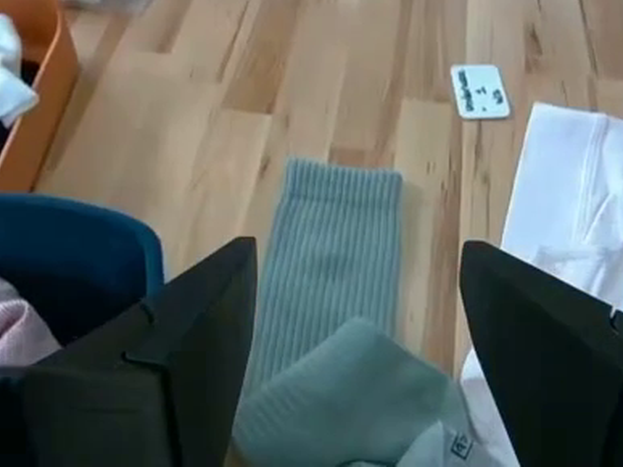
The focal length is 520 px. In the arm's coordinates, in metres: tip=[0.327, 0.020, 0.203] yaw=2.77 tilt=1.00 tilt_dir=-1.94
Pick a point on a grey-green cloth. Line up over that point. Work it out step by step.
Grey-green cloth: at (334, 258)
Going straight down, the gripper lands at: (338, 440)
Error right in the picture ≈ 0.000 m
Error up in the picture ≈ 0.101 m
Picture right, in the arm's axes = (cos(yaw), sin(yaw)) = (cos(2.77), sin(2.77)) = (-0.932, 0.363)
Picture up, in the arm's axes = (-sin(yaw), cos(yaw)) = (-0.363, -0.932)
Move = error right × picture right + error up × picture up = 0.000 × (-0.932, 0.363) + 0.101 × (-0.363, -0.932) = (-0.037, -0.094) m
Target = tip + move = (0.327, 0.020) + (-0.037, -0.094) = (0.290, -0.074) m
Length of the move = √((-0.037)² + (-0.094)²) = 0.101 m
Already lined up (within 0.02 m)? 0.101 ≥ 0.02, so no
